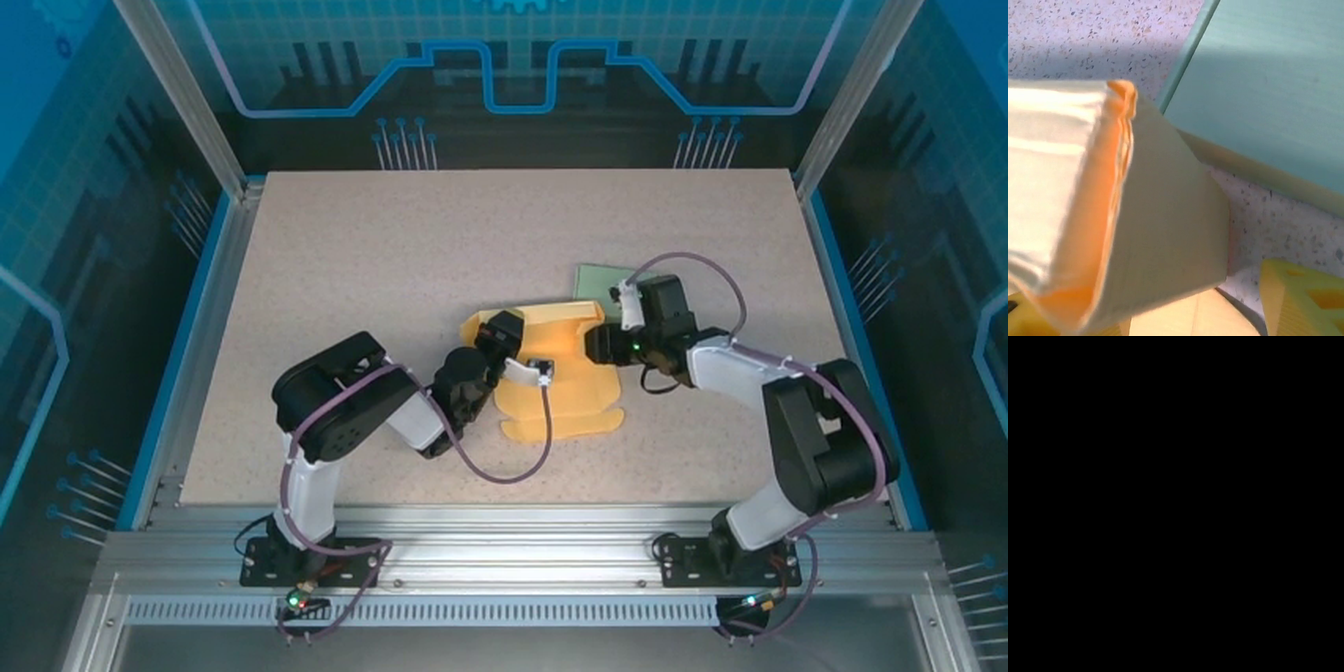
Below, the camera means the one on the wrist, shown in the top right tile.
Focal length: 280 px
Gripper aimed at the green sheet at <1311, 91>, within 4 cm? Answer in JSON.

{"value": false}

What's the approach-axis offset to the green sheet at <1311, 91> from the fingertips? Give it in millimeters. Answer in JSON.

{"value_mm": 31}

